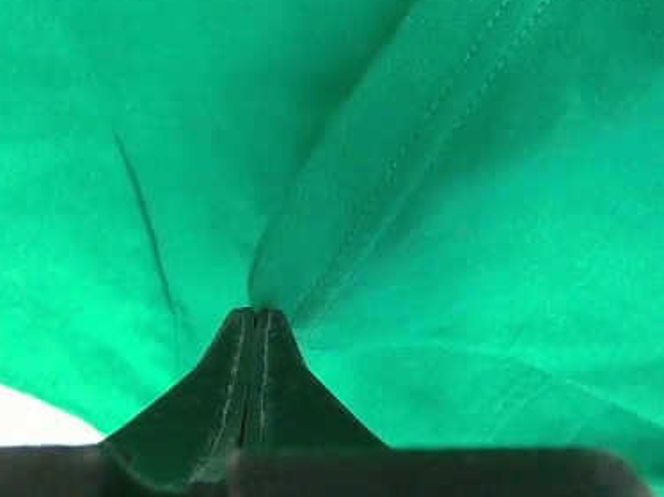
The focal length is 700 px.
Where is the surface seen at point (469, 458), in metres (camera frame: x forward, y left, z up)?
(0.034, -0.007, -0.010)

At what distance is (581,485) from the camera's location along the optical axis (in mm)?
34

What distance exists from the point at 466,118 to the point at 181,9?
65mm

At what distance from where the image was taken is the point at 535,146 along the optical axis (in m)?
0.156

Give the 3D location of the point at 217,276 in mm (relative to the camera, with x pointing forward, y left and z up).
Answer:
(188, 31, -7)

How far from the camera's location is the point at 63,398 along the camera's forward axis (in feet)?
0.748

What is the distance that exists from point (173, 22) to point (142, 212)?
0.173ft

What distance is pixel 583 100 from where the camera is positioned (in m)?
0.148

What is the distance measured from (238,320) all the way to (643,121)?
0.310 feet

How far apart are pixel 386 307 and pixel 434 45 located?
0.070 meters

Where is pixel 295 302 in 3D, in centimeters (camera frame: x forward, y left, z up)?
(17.6, 0.9, -1.4)

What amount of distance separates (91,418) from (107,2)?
14.4cm

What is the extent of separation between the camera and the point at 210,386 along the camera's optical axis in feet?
0.326

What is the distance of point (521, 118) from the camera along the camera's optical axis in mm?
151

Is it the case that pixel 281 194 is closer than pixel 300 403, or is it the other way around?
pixel 300 403

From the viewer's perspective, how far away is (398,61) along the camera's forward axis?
0.146 m

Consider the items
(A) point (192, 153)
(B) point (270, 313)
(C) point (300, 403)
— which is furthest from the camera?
(A) point (192, 153)

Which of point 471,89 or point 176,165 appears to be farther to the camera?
point 176,165

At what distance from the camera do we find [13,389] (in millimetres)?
228

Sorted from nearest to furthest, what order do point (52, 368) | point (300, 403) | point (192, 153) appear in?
point (300, 403) < point (192, 153) < point (52, 368)

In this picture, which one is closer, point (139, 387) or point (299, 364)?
point (299, 364)

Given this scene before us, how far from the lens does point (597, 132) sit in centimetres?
15.3

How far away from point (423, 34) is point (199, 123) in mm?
55
